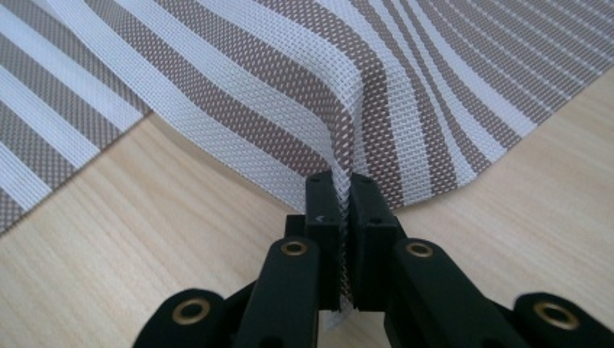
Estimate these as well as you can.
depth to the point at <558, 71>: 6.1 inches
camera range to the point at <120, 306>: 4.2 inches
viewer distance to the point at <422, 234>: 4.7 inches
